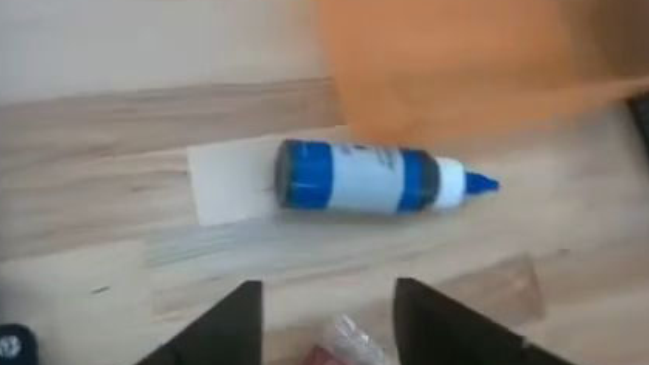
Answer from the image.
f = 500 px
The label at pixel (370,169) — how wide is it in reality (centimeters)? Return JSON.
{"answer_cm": 3.7}
